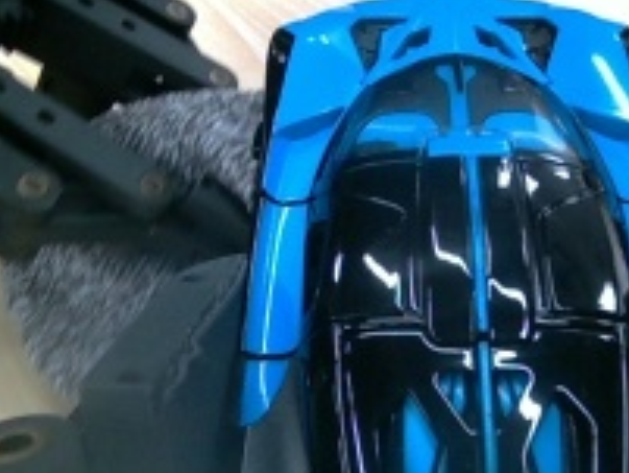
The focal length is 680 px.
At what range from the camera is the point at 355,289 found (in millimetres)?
77

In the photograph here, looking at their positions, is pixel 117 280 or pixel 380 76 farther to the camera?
pixel 117 280

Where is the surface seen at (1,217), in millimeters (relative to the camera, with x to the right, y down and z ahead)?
(-56, -3, 130)

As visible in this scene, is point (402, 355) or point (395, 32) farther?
point (395, 32)

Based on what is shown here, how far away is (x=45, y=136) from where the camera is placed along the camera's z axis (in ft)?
0.43

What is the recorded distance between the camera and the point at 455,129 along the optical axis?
3.26 inches

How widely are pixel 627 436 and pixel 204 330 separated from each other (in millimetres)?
46

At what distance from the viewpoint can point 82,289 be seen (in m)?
0.15

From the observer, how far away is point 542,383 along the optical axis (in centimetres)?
6.9

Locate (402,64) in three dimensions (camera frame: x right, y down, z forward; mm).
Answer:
(12, -23, 90)

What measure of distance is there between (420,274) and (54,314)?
0.10 meters

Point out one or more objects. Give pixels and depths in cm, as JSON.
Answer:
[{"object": "toy car", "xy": [477, 308], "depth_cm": 7.2}]

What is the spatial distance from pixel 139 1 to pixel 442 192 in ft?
0.40

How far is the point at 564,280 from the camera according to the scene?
73mm

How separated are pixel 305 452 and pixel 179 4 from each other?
14.0cm

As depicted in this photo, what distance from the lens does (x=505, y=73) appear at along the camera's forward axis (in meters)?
0.09

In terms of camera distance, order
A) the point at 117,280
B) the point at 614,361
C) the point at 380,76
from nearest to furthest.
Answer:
1. the point at 614,361
2. the point at 380,76
3. the point at 117,280

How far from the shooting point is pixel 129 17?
0.17 m
